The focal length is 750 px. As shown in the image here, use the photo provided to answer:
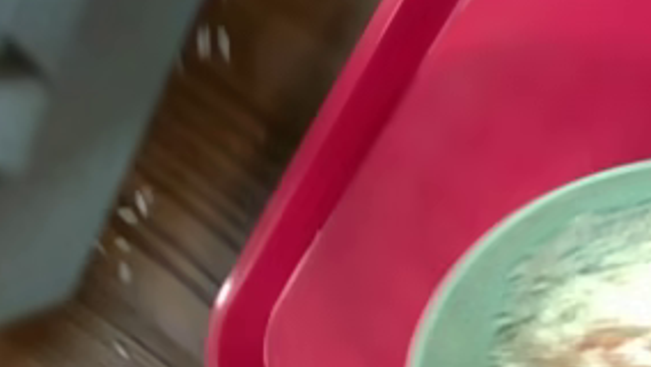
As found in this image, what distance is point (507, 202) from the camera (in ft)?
0.675

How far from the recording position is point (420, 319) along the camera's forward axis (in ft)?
0.717

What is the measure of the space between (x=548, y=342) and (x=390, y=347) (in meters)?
0.047

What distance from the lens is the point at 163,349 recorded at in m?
0.248

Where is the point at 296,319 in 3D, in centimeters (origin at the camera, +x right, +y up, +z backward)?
(-0.9, -4.3, -23.1)

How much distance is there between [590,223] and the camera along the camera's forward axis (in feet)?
0.628

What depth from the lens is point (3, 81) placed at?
6.60 inches

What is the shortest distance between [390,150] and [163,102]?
0.240 feet

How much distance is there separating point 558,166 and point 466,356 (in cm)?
5.6

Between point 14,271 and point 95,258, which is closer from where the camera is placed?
point 14,271

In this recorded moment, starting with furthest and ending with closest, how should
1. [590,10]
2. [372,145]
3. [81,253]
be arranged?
[81,253] > [372,145] > [590,10]

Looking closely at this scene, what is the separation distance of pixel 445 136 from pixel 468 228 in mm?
26

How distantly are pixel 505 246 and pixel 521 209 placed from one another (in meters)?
0.011

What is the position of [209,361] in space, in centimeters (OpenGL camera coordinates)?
(-3.6, -5.5, -22.5)

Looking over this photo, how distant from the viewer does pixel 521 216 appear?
18.6 cm

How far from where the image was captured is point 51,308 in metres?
0.261

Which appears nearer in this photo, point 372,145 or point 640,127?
point 640,127

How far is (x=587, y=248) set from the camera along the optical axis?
0.193 m

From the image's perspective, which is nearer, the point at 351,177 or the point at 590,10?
the point at 590,10

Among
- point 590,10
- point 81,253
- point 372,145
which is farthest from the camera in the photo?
point 81,253

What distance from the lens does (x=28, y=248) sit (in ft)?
0.712

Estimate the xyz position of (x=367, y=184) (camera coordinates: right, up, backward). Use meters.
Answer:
(0.012, -0.001, -0.217)

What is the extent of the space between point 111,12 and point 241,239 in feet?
0.265
